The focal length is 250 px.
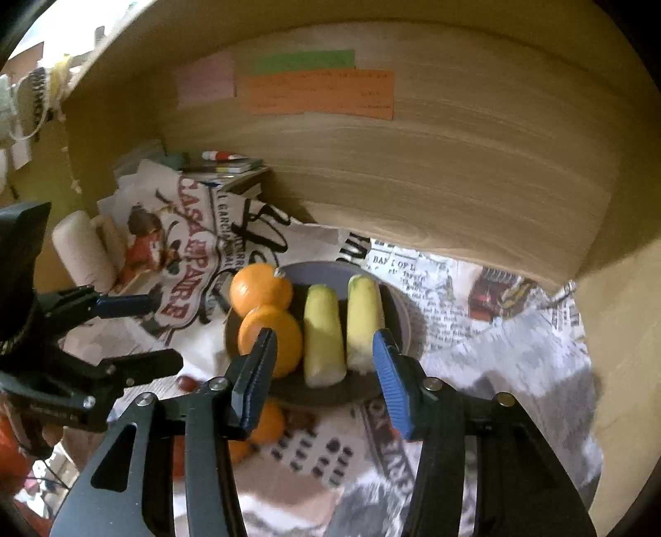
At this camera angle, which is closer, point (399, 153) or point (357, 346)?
point (357, 346)

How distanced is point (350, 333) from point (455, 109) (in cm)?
26.7

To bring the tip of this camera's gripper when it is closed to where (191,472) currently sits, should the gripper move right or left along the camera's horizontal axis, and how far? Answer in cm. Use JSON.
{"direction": "left", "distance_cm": 3.2}

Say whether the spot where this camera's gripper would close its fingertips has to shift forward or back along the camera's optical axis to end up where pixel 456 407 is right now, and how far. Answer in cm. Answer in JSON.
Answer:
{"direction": "back", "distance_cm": 6.7}

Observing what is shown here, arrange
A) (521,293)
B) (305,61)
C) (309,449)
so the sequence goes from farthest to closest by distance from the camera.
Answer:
(521,293), (305,61), (309,449)

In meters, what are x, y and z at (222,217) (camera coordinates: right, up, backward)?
(-0.129, 0.072, -0.306)

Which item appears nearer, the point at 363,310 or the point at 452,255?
the point at 363,310

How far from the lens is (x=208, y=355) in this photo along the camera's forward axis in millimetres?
248

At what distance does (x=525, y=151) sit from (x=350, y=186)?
23.7 centimetres

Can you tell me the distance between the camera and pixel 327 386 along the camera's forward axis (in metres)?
0.214

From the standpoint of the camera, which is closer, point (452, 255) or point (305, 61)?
point (305, 61)

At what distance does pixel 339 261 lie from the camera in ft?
1.202

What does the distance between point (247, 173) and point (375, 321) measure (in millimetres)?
262

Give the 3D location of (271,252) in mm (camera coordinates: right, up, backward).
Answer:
(-75, 30, -363)

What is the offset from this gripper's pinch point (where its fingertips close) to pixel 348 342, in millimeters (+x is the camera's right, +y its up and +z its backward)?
(22, -26, -98)

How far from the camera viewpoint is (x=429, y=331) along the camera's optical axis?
273mm

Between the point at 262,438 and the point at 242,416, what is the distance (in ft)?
0.444

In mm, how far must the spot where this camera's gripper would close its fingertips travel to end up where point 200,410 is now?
78

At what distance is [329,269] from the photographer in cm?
32.7

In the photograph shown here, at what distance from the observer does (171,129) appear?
384 millimetres

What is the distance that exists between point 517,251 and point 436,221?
126 mm

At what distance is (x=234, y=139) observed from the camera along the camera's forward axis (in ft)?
1.168

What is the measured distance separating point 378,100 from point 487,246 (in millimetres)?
233

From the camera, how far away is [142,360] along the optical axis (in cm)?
11.2

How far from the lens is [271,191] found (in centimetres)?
39.1

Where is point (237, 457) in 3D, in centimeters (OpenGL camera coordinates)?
(-6.8, -14.5, -15.5)

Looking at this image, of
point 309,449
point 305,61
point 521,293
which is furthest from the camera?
point 521,293
